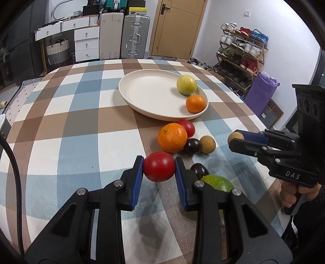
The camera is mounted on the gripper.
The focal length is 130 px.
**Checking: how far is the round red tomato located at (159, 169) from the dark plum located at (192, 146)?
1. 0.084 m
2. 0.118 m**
1. 0.084 m

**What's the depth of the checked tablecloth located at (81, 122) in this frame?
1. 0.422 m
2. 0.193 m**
2. 0.193 m

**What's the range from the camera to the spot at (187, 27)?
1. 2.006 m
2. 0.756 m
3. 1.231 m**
1. 2.006 m

